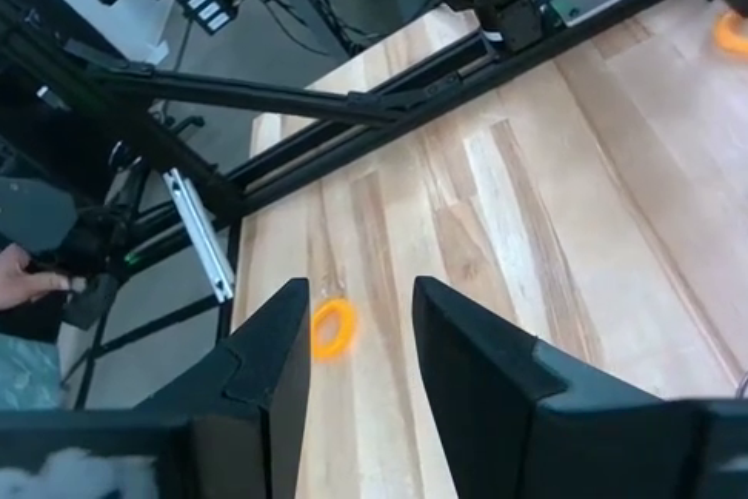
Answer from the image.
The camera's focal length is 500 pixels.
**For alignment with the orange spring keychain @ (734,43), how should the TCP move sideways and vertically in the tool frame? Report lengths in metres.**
right by 0.284 m / up by 0.048 m

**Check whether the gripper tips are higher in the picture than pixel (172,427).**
yes

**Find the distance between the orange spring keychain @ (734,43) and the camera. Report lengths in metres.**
0.353 m

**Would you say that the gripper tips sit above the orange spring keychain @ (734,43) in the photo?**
no

